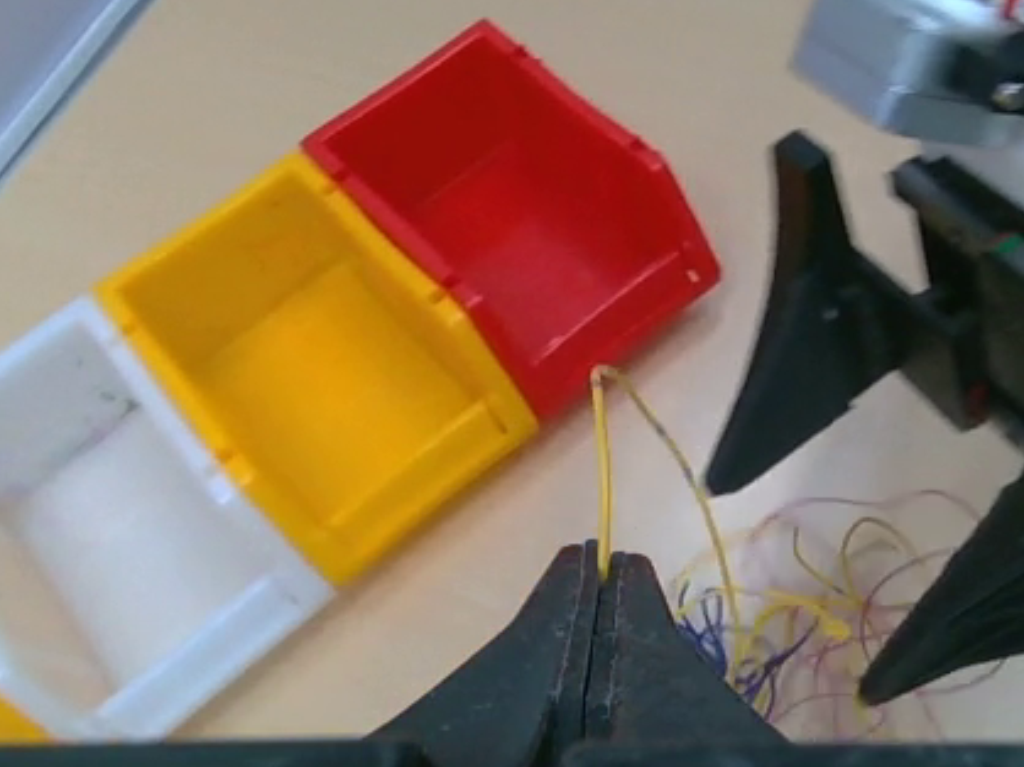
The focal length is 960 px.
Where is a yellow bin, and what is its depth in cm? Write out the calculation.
Location: (339, 385)
Edges: (208, 214), (435, 510)
Size in pixels = sqrt((435 - 208)^2 + (510 - 214)^2) = 373 px
Physical size: about 18.1 cm
Distance from the camera = focal length * physical size / size in pixels = 960 * 18.1 / 373 = 46.6 cm
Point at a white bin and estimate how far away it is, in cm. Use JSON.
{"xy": [106, 572], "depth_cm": 47.0}
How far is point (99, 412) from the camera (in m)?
0.486
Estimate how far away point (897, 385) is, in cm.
48.4
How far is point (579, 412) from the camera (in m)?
0.493
